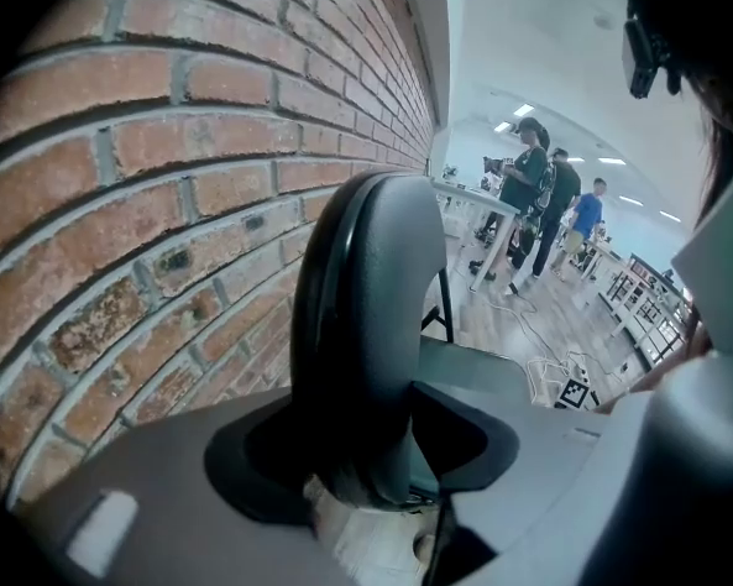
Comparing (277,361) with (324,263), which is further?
(277,361)

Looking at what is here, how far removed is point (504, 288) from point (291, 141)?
2.142m

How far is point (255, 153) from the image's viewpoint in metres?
0.173

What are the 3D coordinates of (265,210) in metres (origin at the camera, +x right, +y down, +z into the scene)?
(-0.137, -0.112, 0.224)

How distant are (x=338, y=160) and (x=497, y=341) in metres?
1.393

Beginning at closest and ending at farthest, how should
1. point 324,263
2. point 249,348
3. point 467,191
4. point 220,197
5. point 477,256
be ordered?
1. point 324,263
2. point 220,197
3. point 249,348
4. point 467,191
5. point 477,256

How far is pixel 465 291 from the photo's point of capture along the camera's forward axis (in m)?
1.539

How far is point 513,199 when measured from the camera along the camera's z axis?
122.1 cm

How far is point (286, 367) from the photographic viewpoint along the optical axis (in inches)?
16.08

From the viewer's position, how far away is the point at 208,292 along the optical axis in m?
0.181

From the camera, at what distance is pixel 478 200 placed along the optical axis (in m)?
1.126

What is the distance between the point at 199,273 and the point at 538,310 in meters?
2.339

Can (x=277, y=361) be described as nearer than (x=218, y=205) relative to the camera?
No

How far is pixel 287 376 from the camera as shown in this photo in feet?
1.396

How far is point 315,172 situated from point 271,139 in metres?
0.115

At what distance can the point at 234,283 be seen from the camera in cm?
21.5

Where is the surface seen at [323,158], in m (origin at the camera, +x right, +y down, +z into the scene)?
(-0.079, -0.244, 0.293)

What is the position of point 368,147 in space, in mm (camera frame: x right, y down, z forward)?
(6, -401, 440)

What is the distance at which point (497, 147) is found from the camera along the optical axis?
247.4 cm

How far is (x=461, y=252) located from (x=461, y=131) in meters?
2.450

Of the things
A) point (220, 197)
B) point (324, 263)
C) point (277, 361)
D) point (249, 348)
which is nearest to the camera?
point (324, 263)

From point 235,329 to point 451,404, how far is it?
281 millimetres

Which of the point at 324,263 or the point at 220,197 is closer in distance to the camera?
the point at 324,263
